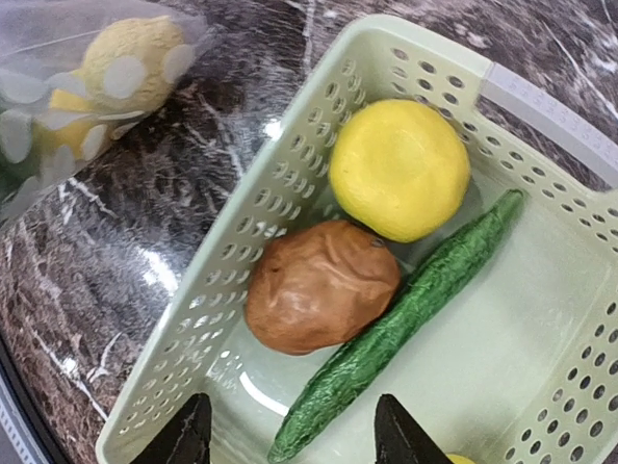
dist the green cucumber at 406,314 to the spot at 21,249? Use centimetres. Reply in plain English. Around 38.7 cm, point to point.
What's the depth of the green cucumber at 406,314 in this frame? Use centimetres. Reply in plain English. Somewhere near 17.6 cm.
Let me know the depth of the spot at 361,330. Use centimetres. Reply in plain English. Approximately 18.5 cm.
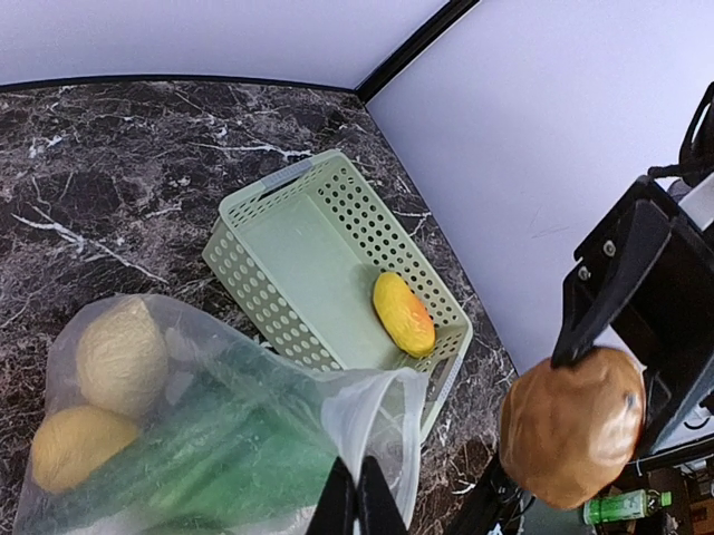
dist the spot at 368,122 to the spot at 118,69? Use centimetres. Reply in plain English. Around 47.6 cm, point to point.
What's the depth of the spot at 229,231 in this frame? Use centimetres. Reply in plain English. Somewhere near 32.1 cm.
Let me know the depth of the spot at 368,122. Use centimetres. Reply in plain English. Approximately 72.4 cm.
